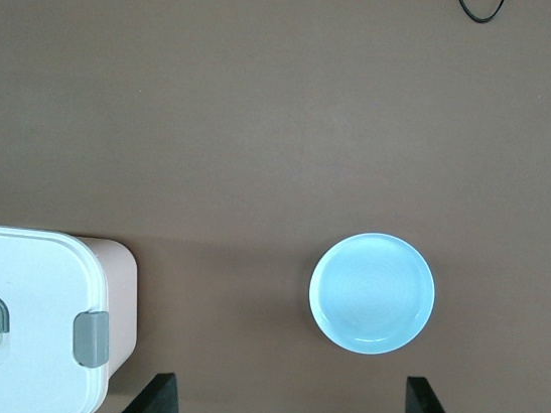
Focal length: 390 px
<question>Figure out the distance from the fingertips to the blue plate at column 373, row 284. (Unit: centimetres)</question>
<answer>43.2 cm</answer>
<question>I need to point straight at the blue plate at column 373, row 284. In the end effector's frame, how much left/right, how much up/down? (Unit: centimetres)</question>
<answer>9.3 cm right; 5.1 cm down</answer>
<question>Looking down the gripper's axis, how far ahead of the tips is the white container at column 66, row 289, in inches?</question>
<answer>11.0 in</answer>
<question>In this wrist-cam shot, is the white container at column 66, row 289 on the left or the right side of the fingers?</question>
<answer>left</answer>
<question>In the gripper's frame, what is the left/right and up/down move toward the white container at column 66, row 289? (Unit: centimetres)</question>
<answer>27.7 cm left; 2.6 cm down</answer>
